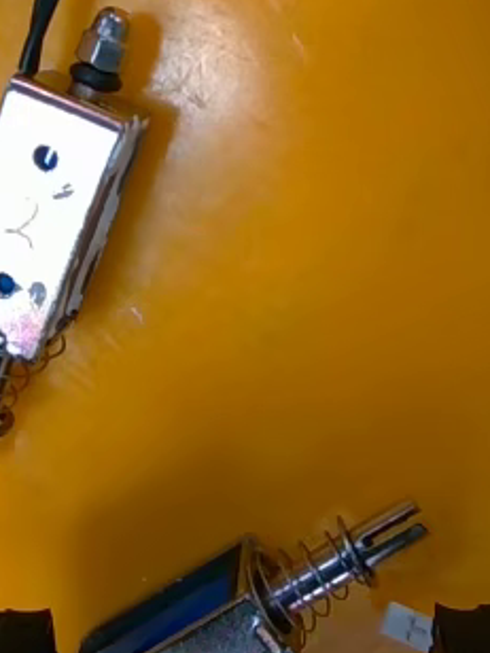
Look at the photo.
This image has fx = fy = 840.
How far does the surface at (382,475) lie from the point of view of this shot? (in cm)
11.4 cm
Let me know the depth of the surface at (172,446). (in cm)
11.5 cm
The surface at (395,505) and the surface at (382,475): distance? (in cm)
0.5 cm
What's the z-distance of the surface at (395,505) from the camera? (in cm)
11.5 cm
What is the distance between the surface at (172,446) and the surface at (357,359), measured point to point? (in cm)
2.8 cm
Give the depth of the surface at (5,9) relative to the camera. (in cm)
9.9 cm
Taking depth into account, what's the distance between the surface at (357,251) and the surface at (219,609)? (in cm)
4.8 cm
In this image, is the surface at (357,359) over 7 cm away from the camera? True or false?
True
